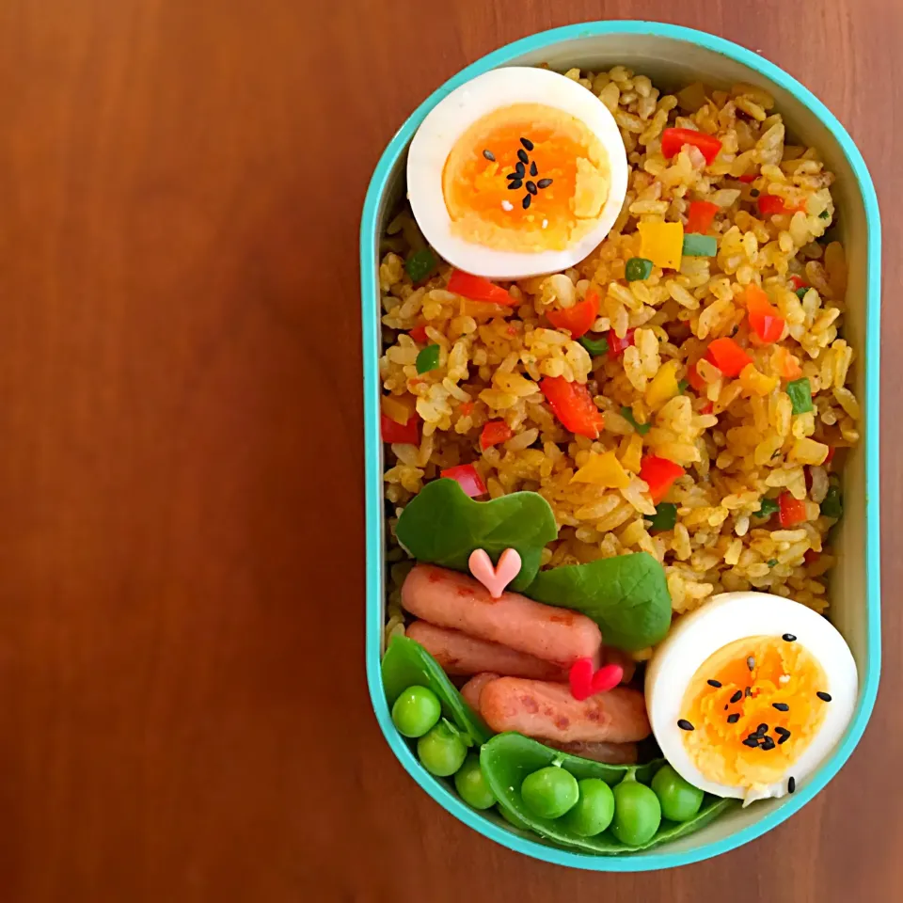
Operator: Roughly how long would you say the green pea at x=635, y=813 is, in centimeters? Answer in JSON.
Robot: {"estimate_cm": 1.4}
Operator: Width across the sausage at x=499, y=615, please. (Unit: centimeters) Answer in JSON.
Robot: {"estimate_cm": 1.1}
Operator: Not the length, the width: how wide is the snow pea pod at x=536, y=755, in centimeters? Answer in JSON.
Robot: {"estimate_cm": 1.7}
Operator: What's the actual width across the green pea at x=635, y=813, in centimeters? Answer in JSON.
Robot: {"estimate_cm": 0.9}
Operator: How wide is the bento box at x=861, y=331, so I know how far to open the claw, in centimeters? Answer in JSON.
Robot: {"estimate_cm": 10.7}
Operator: Longest visible extent of the bento box at x=861, y=331, in centimeters? Answer in JSON.
Robot: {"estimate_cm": 17.7}
Operator: How much is the width of the boiled egg half at x=516, y=174, in centimeters? Answer in JSON.
Robot: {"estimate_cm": 4.3}
Operator: How long is it, the diced red bell pepper at x=478, y=289, in centimeters? Answer in JSON.
Robot: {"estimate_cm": 1.4}
